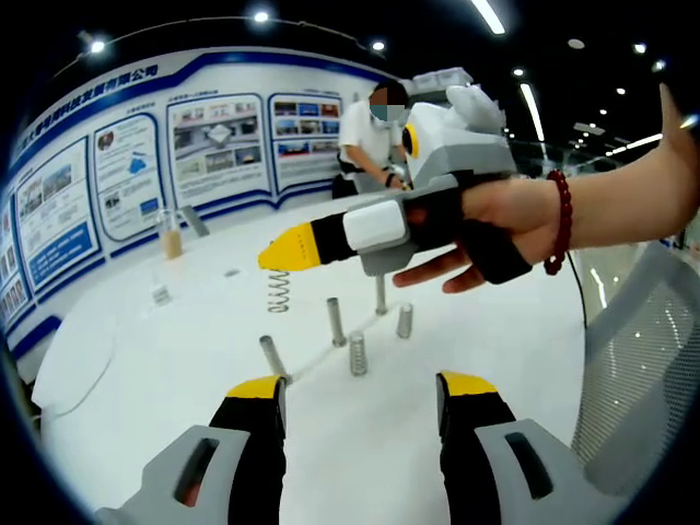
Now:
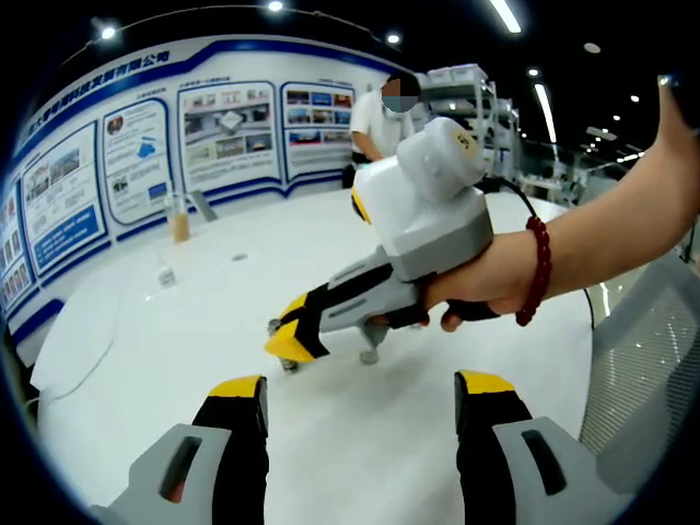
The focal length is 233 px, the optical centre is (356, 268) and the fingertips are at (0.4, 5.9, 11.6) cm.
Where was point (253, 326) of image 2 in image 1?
[245, 342]
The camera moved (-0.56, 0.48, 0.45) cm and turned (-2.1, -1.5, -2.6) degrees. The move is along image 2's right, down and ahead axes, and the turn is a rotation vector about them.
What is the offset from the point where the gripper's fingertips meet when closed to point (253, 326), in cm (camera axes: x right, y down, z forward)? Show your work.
Same point in image 1: (245, 342)
Lens distortion: too large to triangulate
Depth ≈ 26.1 cm
Right of the camera ≈ -12.7 cm
Down from the camera ≈ 7.2 cm
Offset = (right, down, depth) − fingertips = (-12.7, 7.2, 26.1) − (0.4, 5.9, 11.6) = (-13.1, 1.3, 14.5) cm
Between the fingers? no
